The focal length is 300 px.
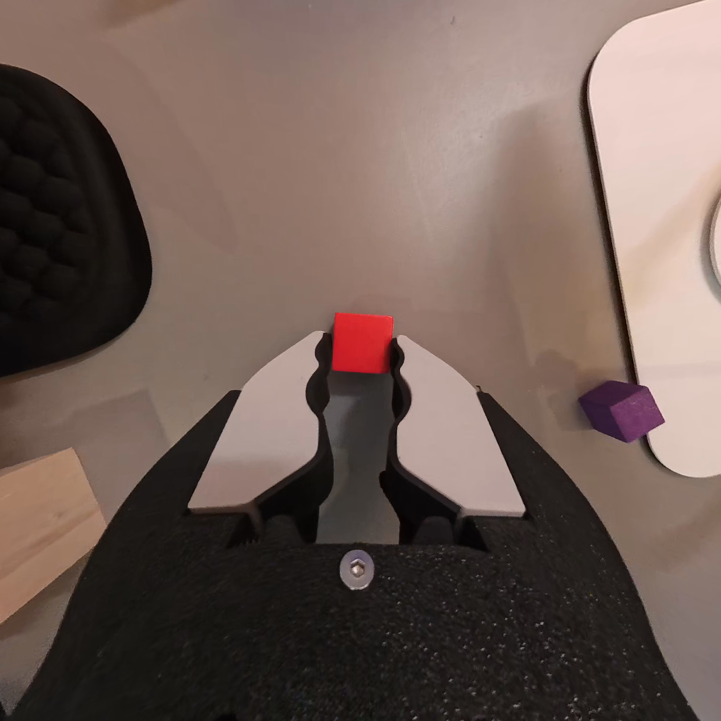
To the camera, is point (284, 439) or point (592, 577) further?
point (284, 439)

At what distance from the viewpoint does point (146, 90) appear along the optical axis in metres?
0.142

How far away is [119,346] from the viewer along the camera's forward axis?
0.153m

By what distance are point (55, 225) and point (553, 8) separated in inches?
9.67

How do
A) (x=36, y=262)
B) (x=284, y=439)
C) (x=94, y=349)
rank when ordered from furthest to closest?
(x=94, y=349) → (x=36, y=262) → (x=284, y=439)

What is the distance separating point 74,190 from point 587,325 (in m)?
0.246

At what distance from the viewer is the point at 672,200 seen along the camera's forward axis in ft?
0.482

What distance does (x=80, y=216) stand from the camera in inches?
5.11

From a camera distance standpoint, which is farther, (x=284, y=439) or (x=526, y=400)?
(x=526, y=400)

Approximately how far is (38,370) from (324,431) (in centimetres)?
17.0

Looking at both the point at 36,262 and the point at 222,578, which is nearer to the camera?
the point at 222,578

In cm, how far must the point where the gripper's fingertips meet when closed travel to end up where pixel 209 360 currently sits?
7.9

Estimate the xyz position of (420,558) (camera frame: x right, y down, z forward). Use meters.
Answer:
(0.010, 0.033, 0.051)

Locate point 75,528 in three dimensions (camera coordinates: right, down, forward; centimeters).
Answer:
(-13.7, 8.1, 14.6)

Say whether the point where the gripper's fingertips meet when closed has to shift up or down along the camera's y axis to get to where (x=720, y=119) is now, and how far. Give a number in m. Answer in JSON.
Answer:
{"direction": "up", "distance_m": 0.105}

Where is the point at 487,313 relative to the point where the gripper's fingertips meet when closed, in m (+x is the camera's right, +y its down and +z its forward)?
(0.065, -0.015, 0.011)

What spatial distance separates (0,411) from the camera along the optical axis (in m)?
0.154

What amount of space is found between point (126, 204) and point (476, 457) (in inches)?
7.05

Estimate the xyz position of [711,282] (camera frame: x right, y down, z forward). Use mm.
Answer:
(175, -39, 151)

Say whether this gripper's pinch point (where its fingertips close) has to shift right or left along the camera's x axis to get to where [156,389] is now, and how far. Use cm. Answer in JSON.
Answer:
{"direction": "left", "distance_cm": 10.5}

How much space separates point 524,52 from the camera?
14.3 centimetres

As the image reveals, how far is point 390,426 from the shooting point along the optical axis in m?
0.160

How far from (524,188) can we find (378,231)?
75 millimetres

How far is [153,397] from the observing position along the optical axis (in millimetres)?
155

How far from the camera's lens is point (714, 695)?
0.582ft

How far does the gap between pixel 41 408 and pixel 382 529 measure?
0.188 meters

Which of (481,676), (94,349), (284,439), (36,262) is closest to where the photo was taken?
(481,676)
